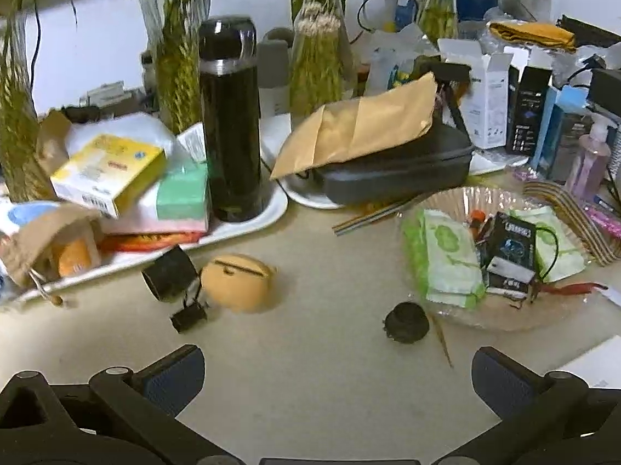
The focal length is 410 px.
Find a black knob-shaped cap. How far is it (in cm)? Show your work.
Location: (405, 322)
Edge pixels: (392, 309), (422, 339)
Size in the image = √((422 − 392)² + (339 − 309)²) = 42 px
Real size ≈ 3.9 cm
Distance = focal length × real size ÷ size in the image = 410 × 3.9 ÷ 42 = 38.1 cm
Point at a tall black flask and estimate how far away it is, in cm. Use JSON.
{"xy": [229, 116], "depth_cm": 40.7}
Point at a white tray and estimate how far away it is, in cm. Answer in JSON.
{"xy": [245, 221], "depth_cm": 48.8}
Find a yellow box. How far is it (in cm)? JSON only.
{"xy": [109, 171], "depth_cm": 39.9}
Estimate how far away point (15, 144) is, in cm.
41.7
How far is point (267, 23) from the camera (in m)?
0.942
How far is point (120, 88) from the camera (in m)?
0.811
